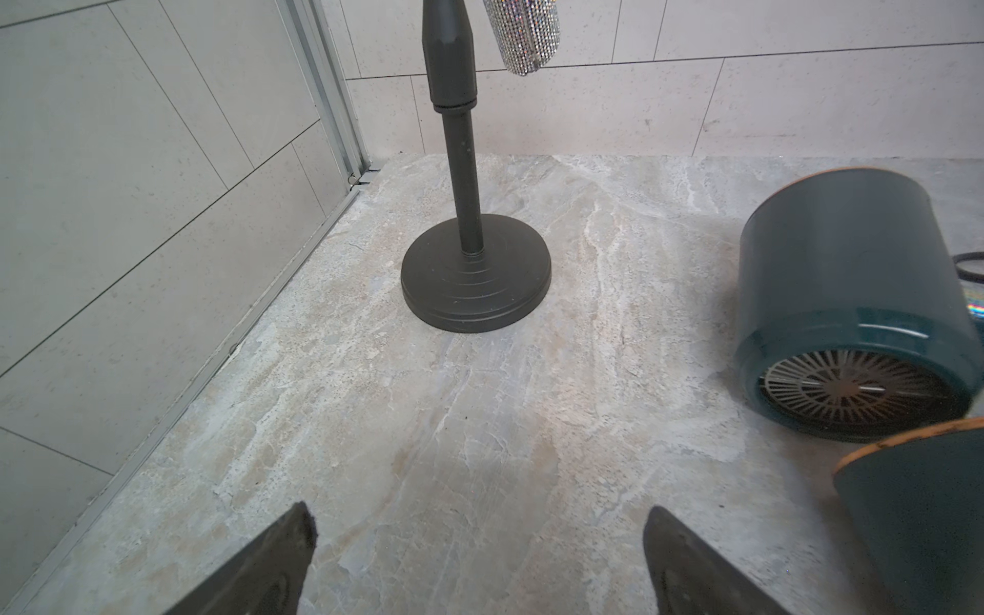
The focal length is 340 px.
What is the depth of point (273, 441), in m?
0.188
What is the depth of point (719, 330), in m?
0.199
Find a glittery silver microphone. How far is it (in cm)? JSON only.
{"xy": [524, 20], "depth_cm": 18.7}
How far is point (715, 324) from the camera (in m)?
0.202
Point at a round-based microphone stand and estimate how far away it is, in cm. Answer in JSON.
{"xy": [476, 263], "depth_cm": 24.3}
